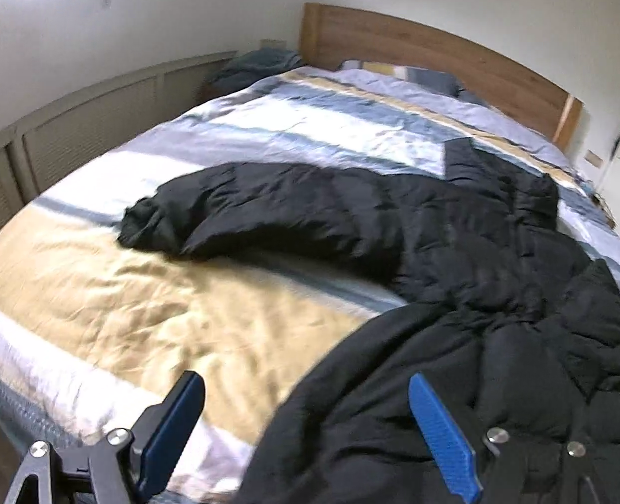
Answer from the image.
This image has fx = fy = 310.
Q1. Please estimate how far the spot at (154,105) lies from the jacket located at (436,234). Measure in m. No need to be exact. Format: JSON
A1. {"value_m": 1.47}

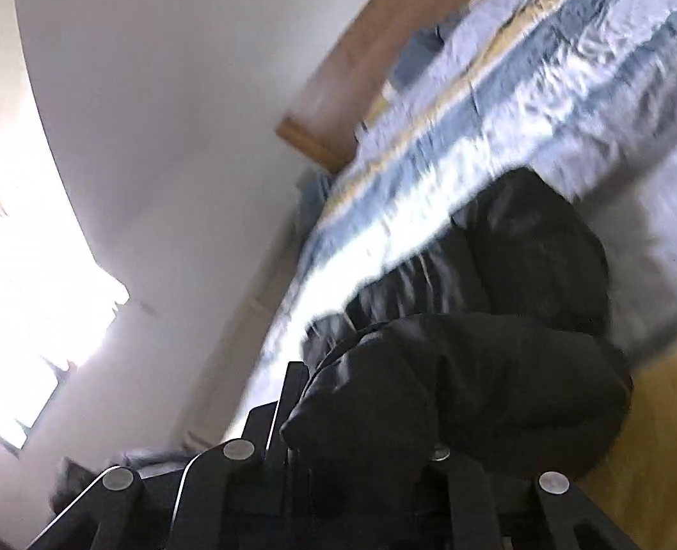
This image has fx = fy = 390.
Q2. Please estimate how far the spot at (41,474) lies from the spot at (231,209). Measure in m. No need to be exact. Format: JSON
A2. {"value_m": 1.73}

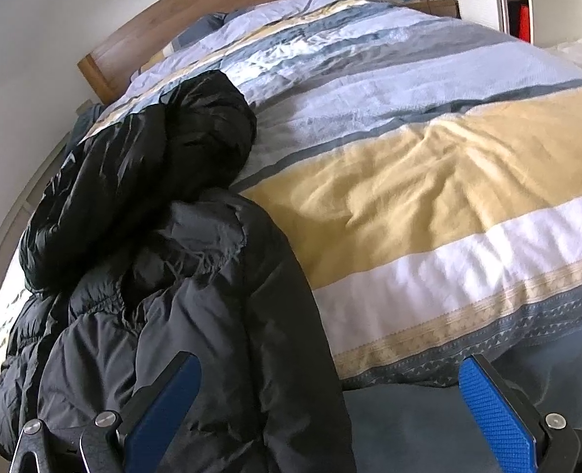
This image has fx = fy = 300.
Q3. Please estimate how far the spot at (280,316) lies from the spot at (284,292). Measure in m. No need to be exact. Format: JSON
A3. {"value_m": 0.02}

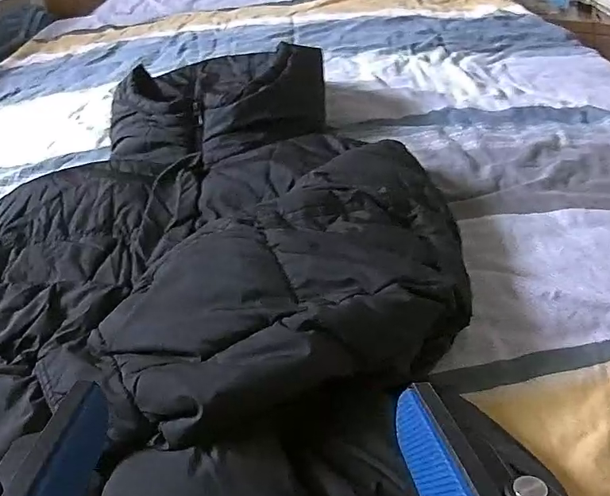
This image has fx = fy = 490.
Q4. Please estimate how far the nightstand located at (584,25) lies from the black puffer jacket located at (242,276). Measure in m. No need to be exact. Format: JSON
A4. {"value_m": 1.81}

